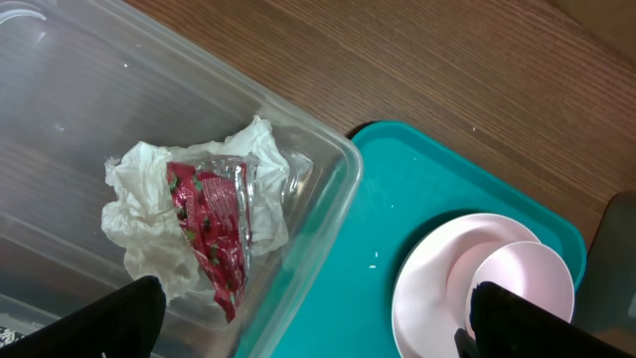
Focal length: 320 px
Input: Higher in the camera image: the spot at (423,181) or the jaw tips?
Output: the spot at (423,181)
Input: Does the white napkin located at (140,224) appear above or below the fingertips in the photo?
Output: above
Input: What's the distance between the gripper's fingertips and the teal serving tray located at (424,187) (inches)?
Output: 10.2in
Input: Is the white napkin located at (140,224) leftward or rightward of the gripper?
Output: left
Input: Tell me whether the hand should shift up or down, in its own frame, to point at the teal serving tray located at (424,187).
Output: down
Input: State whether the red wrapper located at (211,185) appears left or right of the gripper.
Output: left
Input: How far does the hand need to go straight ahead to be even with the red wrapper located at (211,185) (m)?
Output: 0.140m
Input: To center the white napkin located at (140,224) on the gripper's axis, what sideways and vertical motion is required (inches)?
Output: 5.4in left / 2.6in down
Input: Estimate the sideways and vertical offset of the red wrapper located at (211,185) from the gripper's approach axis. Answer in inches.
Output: 3.1in left / 1.4in down
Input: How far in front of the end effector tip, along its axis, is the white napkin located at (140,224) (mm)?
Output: 135mm
